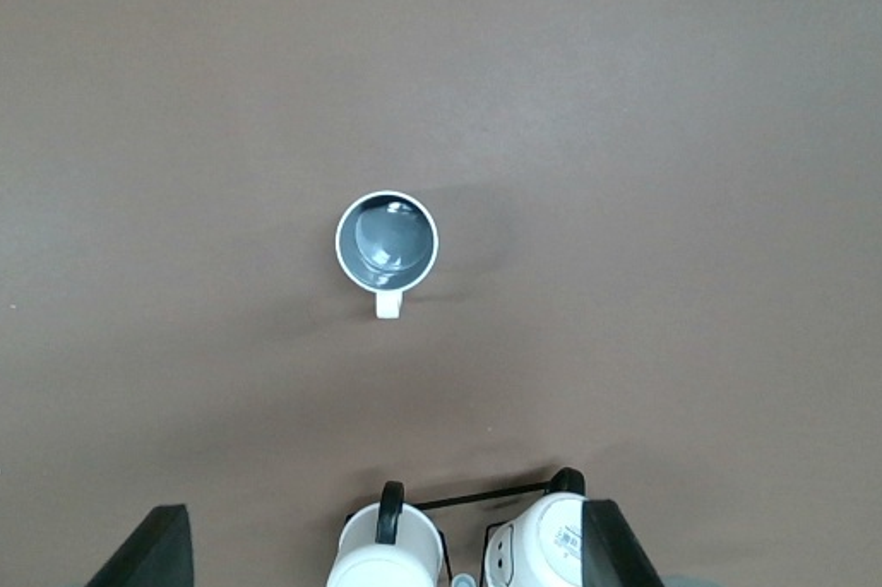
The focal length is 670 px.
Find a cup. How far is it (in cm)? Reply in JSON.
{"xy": [382, 582], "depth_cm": 50.6}
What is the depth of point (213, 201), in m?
0.62
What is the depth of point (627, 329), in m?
0.63
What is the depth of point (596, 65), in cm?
59.3
